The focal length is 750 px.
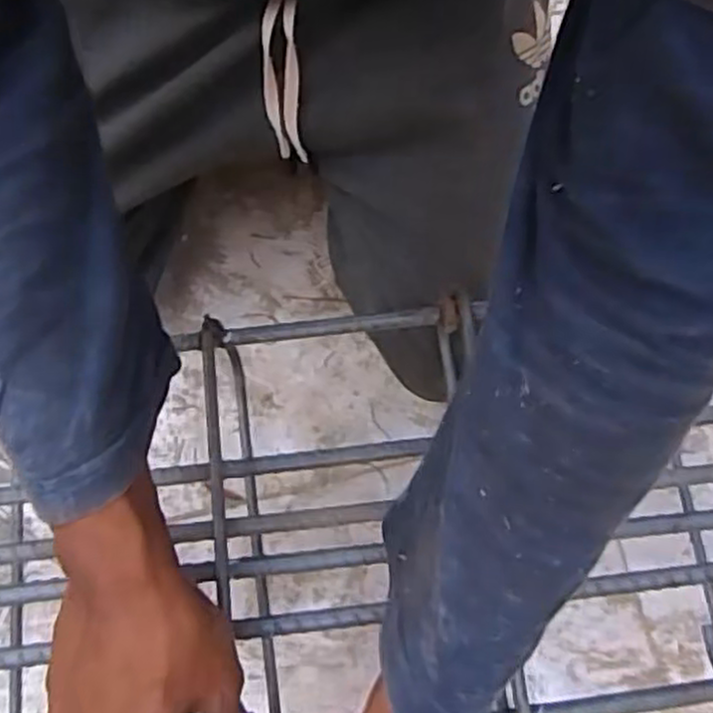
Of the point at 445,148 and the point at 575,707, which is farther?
the point at 445,148

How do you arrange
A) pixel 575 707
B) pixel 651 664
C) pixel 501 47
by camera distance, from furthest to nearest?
pixel 651 664 → pixel 501 47 → pixel 575 707

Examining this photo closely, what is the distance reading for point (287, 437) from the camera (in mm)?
619

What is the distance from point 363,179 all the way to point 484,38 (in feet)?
0.39

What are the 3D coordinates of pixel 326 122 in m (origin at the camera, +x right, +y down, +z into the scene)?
(-0.019, -0.150, 0.467)

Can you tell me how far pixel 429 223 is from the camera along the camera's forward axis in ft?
1.61

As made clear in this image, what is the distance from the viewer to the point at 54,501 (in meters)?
0.28

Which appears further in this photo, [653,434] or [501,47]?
[501,47]

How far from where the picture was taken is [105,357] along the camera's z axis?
29.2cm

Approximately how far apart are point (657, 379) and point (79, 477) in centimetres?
20.8

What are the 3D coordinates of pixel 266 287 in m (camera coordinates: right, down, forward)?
(-0.078, -0.061, 0.649)

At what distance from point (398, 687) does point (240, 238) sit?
440mm

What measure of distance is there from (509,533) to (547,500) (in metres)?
0.02

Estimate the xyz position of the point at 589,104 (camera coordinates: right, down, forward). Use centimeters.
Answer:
(6.7, -7.2, 20.6)

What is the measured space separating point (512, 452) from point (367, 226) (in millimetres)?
275

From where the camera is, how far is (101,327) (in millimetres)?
290

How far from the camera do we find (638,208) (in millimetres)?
212

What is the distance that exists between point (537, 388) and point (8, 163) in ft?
0.66

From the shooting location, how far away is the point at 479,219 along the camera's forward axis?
18.96 inches

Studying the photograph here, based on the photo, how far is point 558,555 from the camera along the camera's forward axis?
26.6cm

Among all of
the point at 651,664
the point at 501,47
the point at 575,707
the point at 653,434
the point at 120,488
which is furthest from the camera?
the point at 651,664

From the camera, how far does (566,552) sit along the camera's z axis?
0.27m

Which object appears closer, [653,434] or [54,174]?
[653,434]
